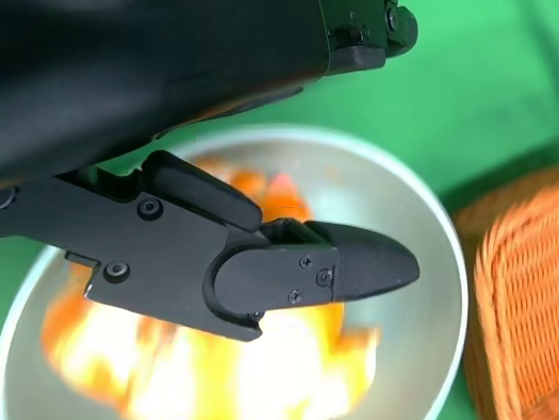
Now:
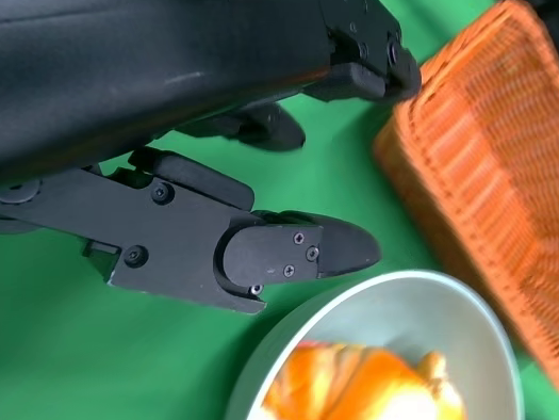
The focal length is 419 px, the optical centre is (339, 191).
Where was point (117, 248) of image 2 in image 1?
on the gripper
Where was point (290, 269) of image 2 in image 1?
moved
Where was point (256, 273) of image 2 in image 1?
moved
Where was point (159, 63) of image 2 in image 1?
on the gripper
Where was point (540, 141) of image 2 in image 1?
out of view
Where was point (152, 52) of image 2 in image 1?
on the gripper
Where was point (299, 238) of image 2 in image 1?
moved
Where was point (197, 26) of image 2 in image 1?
on the gripper
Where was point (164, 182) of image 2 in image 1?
on the gripper
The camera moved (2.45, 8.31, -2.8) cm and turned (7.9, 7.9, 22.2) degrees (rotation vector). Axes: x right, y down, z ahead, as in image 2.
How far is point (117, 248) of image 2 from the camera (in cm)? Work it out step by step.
In image 1: it moves with the camera, so can't triangulate
Depth: about 9.3 cm
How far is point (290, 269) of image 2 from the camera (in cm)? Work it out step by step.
In image 1: it moved, so can't triangulate
Depth: about 12.4 cm
